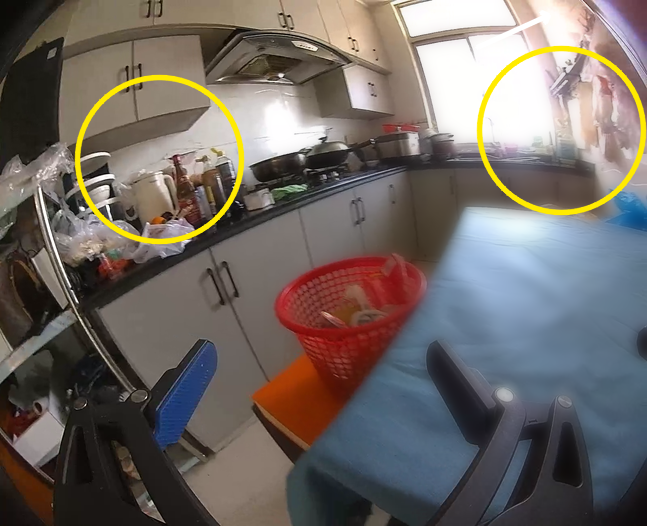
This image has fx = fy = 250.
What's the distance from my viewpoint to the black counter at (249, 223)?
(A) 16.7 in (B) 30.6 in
B

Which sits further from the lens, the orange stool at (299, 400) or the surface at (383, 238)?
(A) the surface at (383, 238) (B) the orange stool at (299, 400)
A

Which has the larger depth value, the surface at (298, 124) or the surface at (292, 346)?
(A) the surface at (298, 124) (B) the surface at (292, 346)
A

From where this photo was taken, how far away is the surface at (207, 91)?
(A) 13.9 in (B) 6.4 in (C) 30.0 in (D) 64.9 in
C

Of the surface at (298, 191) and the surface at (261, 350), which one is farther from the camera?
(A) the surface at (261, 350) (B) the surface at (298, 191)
B

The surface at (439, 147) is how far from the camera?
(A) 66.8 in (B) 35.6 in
A

